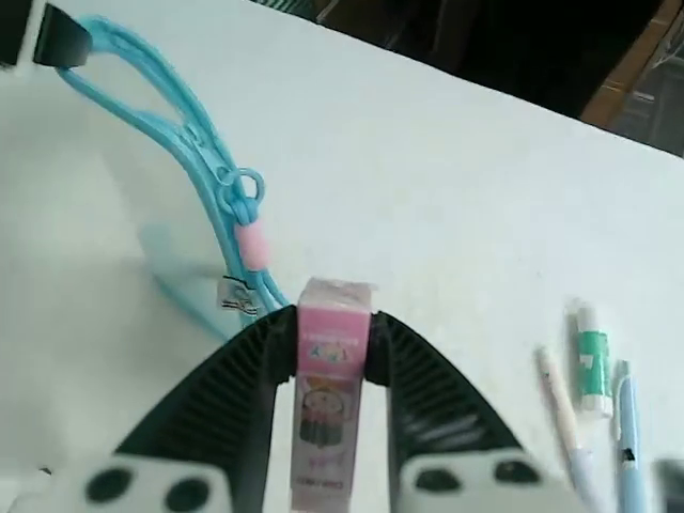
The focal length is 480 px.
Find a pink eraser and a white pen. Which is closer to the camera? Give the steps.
Pink eraser: pixel (328, 410), depth ≈ 13.4 cm
White pen: pixel (561, 422), depth ≈ 34.9 cm
Comparison: 13.4 < 34.9
Closer to the camera: pink eraser
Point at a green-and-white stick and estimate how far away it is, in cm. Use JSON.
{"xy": [590, 369], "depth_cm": 36.1}
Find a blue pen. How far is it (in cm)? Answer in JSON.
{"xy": [631, 450], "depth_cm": 34.1}
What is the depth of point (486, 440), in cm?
8.7
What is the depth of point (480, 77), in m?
1.270
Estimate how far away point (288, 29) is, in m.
0.554
